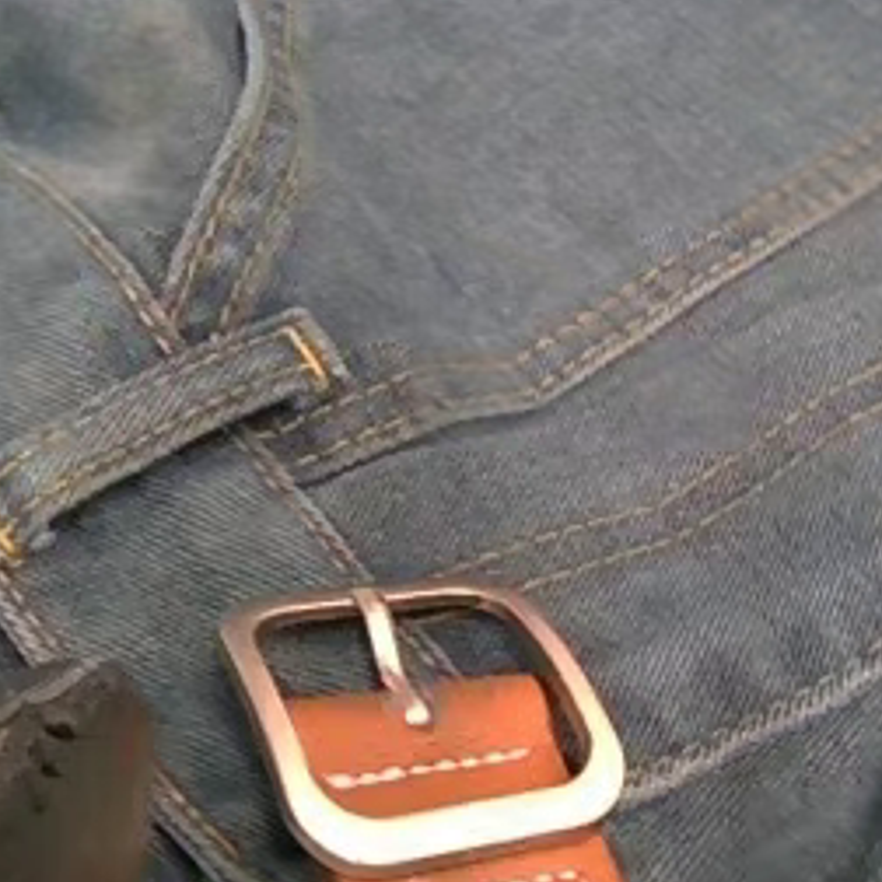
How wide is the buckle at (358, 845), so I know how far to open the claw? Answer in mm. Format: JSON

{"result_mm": 40}

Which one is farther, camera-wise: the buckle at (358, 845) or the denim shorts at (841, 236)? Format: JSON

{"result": "denim shorts"}

